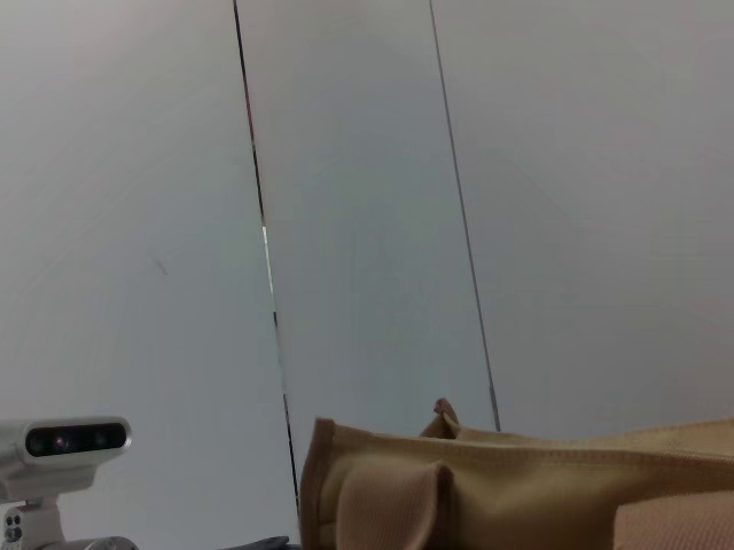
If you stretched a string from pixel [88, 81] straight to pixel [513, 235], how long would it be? Estimated: 62.1 cm.
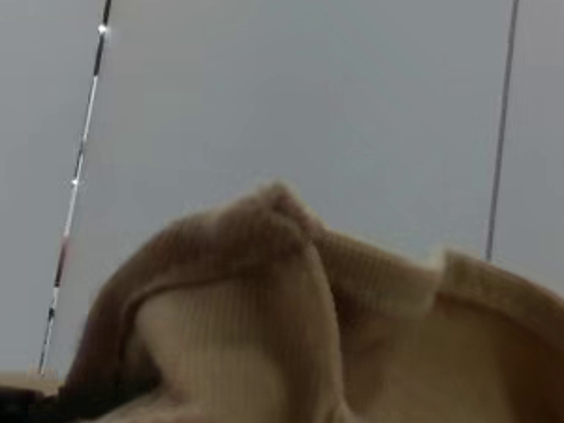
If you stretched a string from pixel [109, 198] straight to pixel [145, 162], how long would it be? Estimated: 4.1 cm.
